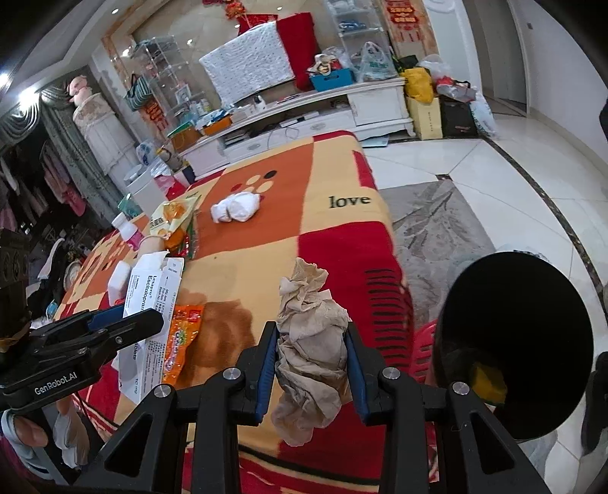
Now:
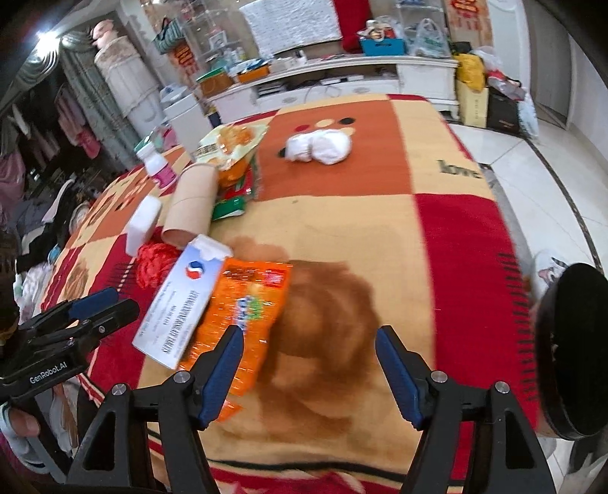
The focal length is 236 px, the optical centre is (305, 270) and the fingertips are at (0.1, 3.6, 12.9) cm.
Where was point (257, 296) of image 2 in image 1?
[184, 329]
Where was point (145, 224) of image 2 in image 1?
[119, 284]
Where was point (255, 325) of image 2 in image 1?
[181, 348]
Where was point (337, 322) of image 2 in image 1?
[228, 342]
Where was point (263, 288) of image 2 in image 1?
[187, 323]
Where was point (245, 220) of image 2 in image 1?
[185, 276]
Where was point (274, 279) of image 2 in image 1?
[194, 316]
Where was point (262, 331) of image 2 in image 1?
[183, 352]
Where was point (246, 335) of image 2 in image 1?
[177, 356]
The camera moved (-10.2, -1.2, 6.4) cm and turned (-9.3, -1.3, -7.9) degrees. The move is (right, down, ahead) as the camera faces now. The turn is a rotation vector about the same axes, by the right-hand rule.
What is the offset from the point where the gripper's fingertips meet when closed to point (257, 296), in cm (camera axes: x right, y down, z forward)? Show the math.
In image 1: (184, 329)
Lens distortion: too large to triangulate
Estimated depth ≈ 18.3 cm
Right of the camera = (x - centre x) · depth / focal length = (257 - 305) · 18.3 / 236 = -3.7 cm
Down from the camera = (y - centre y) · depth / focal length = (296 - 270) · 18.3 / 236 = 2.0 cm
Offset = (right, down, depth) - fingertips = (-3.7, 2.0, 18.3) - (0.1, 3.6, 12.9) = (-3.8, -1.6, 5.4) cm
Between the fingers? no
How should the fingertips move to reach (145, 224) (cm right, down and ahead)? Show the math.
In image 1: (119, 284)
Lens distortion: too large to triangulate
Estimated depth ≈ 23.9 cm
Right of the camera ≈ -19.9 cm
Down from the camera ≈ -5.8 cm
Offset = (right, down, depth) - fingertips = (-19.9, -5.8, 23.9) - (0.1, 3.6, 12.9) = (-20.0, -9.4, 11.0) cm
Between the fingers? no
